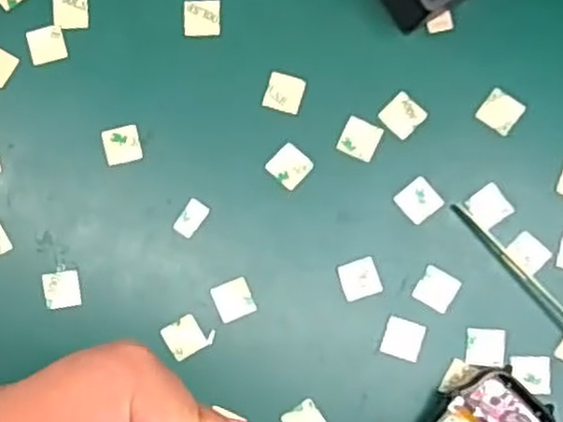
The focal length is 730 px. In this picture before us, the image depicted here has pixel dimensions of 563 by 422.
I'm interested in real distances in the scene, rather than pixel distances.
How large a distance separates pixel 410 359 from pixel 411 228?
56mm

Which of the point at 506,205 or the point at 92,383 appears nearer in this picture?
the point at 92,383

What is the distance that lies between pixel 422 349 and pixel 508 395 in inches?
1.43

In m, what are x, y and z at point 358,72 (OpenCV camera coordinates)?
(0.030, -0.059, 0.342)

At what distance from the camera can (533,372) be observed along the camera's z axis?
1.115ft

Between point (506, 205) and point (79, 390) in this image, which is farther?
point (506, 205)

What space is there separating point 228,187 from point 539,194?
130 mm

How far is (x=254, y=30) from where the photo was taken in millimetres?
335

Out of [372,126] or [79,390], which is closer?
[79,390]

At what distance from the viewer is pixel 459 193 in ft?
1.126

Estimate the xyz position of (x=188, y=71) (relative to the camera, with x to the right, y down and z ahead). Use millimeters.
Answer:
(-42, -61, 327)

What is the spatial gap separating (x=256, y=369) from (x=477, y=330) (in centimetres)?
9.4

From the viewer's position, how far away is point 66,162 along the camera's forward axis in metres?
0.309

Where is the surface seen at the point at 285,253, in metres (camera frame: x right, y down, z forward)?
(0.000, 0.019, 0.325)

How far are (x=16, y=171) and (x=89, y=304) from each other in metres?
0.067

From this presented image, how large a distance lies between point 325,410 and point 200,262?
0.082m

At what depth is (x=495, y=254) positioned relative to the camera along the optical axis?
1.124 feet

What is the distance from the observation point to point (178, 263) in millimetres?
315

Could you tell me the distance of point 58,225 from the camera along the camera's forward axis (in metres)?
0.305

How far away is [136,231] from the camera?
0.313 m

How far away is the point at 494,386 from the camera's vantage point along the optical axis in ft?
1.077
